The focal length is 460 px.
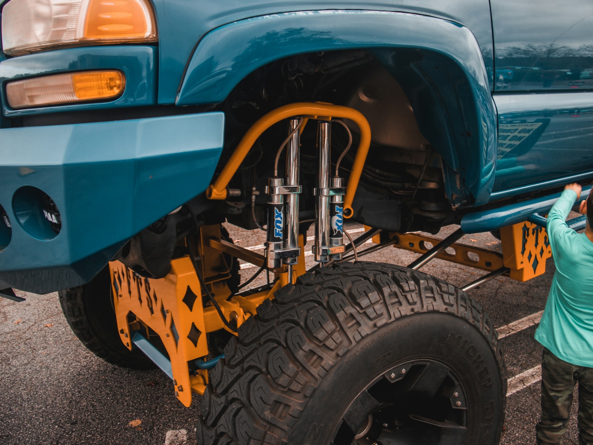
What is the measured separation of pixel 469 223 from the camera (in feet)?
6.17

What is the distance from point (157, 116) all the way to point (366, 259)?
3679 millimetres

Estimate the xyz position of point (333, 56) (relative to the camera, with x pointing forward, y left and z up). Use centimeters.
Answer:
(143, -12, 52)

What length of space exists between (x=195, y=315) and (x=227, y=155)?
2.17ft

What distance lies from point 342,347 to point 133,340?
1.31m

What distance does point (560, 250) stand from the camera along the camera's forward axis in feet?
5.91

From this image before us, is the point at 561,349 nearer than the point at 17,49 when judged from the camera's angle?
No

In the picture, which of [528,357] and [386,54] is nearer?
[386,54]

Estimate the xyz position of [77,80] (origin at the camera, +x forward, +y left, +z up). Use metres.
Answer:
(1.07, 0.50, 0.33)

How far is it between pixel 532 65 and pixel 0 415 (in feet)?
9.60

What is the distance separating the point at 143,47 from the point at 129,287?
138cm

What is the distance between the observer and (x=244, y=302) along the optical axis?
2.12m

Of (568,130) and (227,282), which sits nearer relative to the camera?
(568,130)

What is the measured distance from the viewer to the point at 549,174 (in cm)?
198

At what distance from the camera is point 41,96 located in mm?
1112

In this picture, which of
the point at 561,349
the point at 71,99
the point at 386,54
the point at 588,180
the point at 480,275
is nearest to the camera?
the point at 71,99

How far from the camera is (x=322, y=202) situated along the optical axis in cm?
155

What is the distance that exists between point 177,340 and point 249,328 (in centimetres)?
51

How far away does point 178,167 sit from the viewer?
3.52ft

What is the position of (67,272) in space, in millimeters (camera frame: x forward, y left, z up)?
(1079, 530, -116)

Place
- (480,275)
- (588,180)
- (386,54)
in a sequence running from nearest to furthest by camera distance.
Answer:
(386,54) < (588,180) < (480,275)

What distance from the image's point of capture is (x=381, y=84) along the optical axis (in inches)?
68.9

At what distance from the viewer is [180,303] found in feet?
5.93
